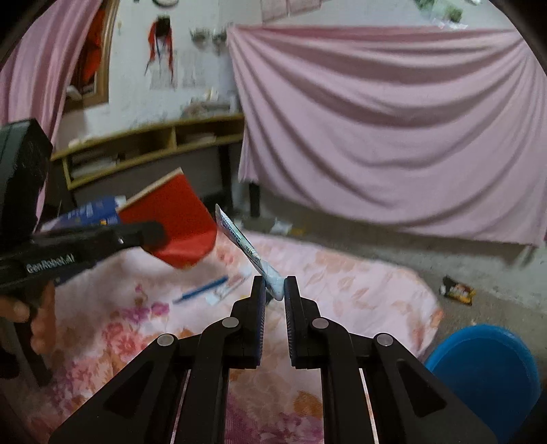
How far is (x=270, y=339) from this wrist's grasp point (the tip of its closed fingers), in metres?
0.087

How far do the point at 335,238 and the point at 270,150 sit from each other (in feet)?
2.039

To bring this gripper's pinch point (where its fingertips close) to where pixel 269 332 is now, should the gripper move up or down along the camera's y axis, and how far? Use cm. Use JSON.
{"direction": "down", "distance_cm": 6.7}

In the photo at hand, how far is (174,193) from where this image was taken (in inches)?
5.95

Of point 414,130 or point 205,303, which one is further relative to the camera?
point 414,130

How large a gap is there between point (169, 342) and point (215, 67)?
164.8 cm

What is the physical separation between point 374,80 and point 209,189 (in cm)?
128.3

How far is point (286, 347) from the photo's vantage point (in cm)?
17.1

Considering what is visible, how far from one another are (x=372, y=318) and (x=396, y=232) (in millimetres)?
935

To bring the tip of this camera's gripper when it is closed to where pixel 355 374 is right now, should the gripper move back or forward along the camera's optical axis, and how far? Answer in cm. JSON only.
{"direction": "back", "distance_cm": 8.0}

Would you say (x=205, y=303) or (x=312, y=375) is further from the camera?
(x=205, y=303)

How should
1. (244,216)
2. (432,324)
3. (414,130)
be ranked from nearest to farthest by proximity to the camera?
(432,324) → (414,130) → (244,216)

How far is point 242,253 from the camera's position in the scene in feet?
0.989

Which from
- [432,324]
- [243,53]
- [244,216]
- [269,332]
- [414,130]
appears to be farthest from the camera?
[244,216]

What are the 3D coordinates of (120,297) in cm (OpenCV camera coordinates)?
(-18.1, 8.4, 19.4)

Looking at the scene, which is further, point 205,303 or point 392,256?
point 392,256

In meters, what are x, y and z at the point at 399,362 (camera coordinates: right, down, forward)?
(0.045, 0.047, 0.052)

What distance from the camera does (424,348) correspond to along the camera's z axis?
19.2 cm

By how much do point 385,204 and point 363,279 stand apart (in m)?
0.739

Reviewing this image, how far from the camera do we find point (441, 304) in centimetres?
68.9

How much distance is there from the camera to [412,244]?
0.907m

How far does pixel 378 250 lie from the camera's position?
3.430 ft

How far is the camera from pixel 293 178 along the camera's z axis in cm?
105.6

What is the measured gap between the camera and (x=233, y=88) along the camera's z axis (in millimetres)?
1150

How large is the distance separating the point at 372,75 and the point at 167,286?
3.359 ft

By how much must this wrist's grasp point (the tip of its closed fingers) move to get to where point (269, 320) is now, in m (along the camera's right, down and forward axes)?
(-0.003, 0.060, 0.076)

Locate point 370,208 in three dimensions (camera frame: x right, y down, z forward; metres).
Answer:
(0.452, -0.087, 0.884)
